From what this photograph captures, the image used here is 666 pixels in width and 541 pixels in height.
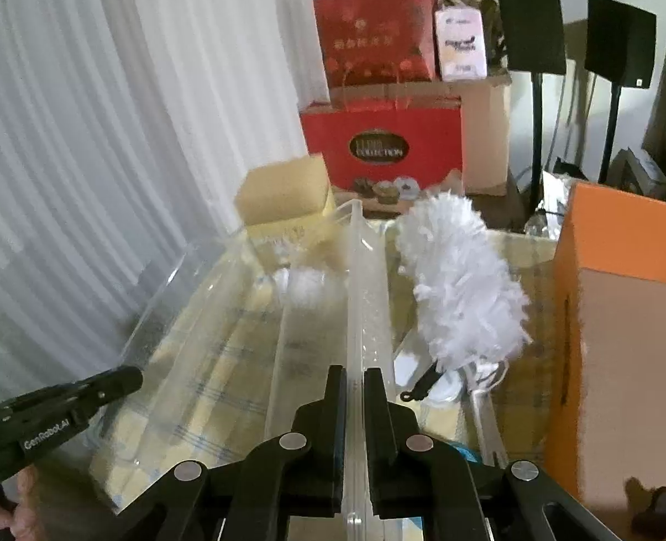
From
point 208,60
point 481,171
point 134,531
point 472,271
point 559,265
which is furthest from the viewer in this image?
point 481,171

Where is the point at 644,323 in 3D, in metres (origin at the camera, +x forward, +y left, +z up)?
(0.217, -0.290, -0.045)

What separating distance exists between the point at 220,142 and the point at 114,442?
37.9 cm

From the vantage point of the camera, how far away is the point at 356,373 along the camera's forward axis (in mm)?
120

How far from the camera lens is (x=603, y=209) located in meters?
0.24

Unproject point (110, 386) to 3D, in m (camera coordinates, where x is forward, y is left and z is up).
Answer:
(0.171, 0.140, -0.070)

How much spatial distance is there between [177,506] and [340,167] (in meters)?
0.68

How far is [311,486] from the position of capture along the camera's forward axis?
0.215ft

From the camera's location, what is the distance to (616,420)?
0.564ft

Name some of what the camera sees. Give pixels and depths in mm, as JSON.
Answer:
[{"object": "feather duster", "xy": [461, 279], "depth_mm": 217}, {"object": "orange box", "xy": [638, 252], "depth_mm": 238}]

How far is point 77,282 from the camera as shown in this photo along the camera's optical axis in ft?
1.29

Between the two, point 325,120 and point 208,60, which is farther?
point 325,120

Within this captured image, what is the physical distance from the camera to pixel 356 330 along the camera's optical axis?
136mm

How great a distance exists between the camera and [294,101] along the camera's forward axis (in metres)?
0.52

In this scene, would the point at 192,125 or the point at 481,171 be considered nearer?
the point at 192,125

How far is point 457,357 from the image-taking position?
196 mm

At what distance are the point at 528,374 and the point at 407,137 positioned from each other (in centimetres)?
48.1

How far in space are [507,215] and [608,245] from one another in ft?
1.33
